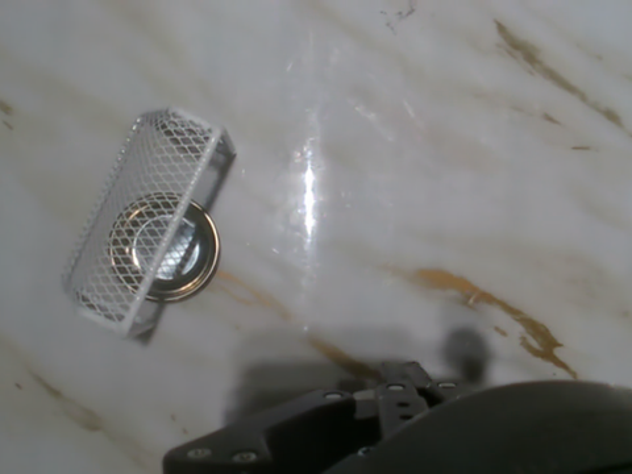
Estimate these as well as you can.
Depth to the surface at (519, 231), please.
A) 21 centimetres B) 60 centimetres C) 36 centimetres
C) 36 centimetres
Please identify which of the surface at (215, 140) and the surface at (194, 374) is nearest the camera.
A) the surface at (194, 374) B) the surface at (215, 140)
B) the surface at (215, 140)
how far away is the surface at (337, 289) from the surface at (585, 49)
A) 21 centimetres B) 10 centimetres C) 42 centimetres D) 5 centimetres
A) 21 centimetres
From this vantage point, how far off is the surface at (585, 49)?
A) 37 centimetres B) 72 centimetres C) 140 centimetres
A) 37 centimetres
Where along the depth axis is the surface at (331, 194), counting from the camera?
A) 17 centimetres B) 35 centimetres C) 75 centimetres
B) 35 centimetres
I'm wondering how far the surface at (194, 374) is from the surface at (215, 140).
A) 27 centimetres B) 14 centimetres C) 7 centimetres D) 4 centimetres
B) 14 centimetres
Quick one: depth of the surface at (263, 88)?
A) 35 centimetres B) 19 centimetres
A) 35 centimetres
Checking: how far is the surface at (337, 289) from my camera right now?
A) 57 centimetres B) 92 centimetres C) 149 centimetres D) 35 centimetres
D) 35 centimetres
